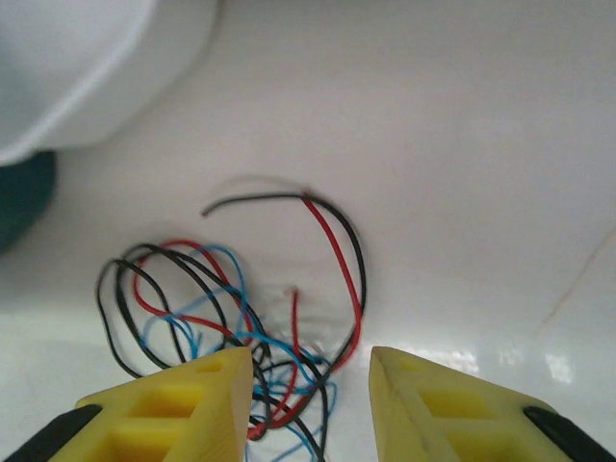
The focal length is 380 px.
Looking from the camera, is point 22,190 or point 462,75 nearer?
point 462,75

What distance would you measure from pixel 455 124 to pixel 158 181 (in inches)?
6.73

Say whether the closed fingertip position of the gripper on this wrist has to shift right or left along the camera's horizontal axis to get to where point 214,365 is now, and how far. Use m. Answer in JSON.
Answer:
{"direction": "left", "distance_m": 0.021}

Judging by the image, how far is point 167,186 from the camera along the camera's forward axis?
23.0cm

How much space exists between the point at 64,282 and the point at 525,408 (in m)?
0.304

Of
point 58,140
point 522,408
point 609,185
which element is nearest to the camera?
point 522,408

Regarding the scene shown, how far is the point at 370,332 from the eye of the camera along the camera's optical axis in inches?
8.24

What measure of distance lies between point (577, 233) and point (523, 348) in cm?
6.2

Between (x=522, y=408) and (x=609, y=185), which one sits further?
(x=609, y=185)

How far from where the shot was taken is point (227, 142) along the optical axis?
0.212 metres

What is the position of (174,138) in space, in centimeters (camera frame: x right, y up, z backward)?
(-7.7, 5.5, -22.2)

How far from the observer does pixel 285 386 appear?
0.758ft

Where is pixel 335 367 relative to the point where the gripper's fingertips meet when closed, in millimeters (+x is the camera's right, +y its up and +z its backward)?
(15, -41, -112)

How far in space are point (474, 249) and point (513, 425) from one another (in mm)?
136

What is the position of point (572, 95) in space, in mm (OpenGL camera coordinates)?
(112, 57, -158)

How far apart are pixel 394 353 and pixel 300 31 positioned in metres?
0.163

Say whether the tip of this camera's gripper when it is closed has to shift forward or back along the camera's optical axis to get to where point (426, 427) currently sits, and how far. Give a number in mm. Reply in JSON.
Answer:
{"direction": "back", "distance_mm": 36}

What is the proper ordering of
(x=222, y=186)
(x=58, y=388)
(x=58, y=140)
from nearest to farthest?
(x=58, y=140) < (x=222, y=186) < (x=58, y=388)

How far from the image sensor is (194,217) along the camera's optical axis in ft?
0.751

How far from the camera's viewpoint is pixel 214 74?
20.5 cm

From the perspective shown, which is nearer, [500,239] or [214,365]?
[214,365]

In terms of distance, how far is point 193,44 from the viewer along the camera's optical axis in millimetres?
184

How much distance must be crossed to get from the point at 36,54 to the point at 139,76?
11.6cm

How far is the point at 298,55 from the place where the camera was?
189 millimetres

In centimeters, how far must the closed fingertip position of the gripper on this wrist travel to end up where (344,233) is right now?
11.5

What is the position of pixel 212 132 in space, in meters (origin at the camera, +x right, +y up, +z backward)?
(-0.053, 0.056, -0.213)

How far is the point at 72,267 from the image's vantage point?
0.889ft
